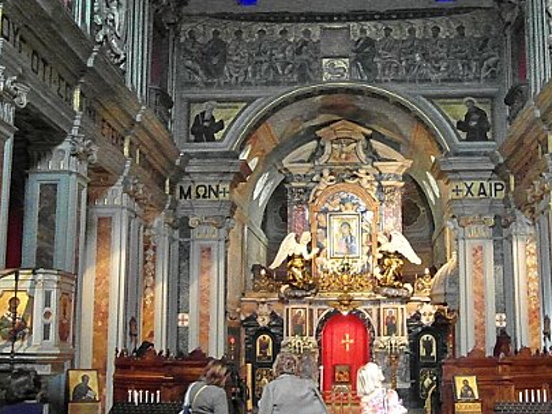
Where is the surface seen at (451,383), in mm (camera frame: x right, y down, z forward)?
(2595, 2604, 13472)

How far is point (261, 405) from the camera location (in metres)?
7.56

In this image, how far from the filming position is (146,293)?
18.5 m

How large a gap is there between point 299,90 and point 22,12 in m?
10.4

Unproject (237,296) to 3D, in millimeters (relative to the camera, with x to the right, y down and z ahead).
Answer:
(-1004, 2359, 24274)

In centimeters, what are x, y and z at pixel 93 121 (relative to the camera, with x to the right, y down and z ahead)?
(-282, -132, 1426)

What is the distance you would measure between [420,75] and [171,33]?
18.8ft

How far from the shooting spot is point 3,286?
31.3 feet

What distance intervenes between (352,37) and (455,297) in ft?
25.7

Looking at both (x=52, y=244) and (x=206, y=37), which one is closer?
(x=52, y=244)

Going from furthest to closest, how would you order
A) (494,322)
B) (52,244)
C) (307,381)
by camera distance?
(494,322) > (52,244) > (307,381)

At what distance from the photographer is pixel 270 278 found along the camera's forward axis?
87.7 feet

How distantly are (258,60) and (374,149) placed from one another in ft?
23.8

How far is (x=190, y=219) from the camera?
68.7 ft

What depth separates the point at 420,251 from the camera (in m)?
28.5

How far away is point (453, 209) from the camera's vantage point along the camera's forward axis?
814 inches

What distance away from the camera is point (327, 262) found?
26.8 m

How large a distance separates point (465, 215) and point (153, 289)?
7.13m

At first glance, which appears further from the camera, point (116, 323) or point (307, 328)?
point (307, 328)

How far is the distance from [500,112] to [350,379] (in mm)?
8758

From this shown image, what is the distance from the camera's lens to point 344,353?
26.0m

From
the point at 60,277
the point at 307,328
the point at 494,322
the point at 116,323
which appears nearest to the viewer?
the point at 60,277

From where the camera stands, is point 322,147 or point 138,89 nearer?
point 138,89
